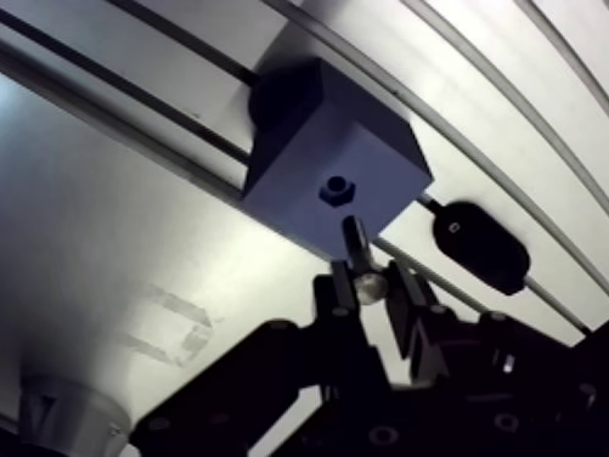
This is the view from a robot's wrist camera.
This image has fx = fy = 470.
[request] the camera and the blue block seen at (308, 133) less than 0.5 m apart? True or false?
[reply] true
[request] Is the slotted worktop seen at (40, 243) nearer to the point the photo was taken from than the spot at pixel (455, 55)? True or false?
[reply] false
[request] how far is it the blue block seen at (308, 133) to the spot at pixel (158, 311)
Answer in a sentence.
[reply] Between the blue block seen at (308, 133) and the spot at pixel (158, 311), the distance is 0.242 m.
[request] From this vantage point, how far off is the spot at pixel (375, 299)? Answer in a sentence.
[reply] In camera coordinates, the spot at pixel (375, 299) has a depth of 0.172 m.
